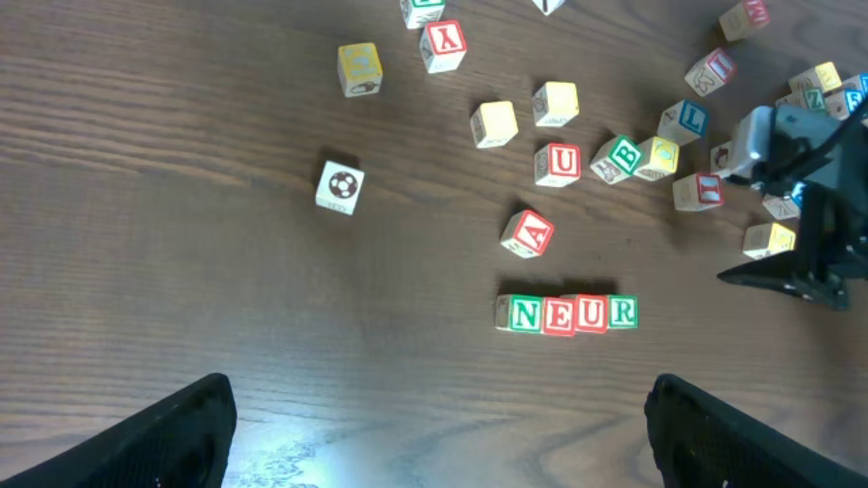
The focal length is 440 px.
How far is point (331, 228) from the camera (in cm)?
36.0
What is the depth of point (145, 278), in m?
0.322
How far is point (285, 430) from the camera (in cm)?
33.1
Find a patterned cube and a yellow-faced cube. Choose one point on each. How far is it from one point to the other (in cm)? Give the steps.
Patterned cube: at (559, 156), depth: about 38.7 cm
Yellow-faced cube: at (360, 68), depth: about 35.4 cm
Offset across the image: about 18.1 cm
Depth offset = 38.7 - 35.4 = 3.3 cm
Distance = sqrt(offset across the image^2 + depth offset^2) = sqrt(18.1^2 + 3.3^2) = 18.4 cm
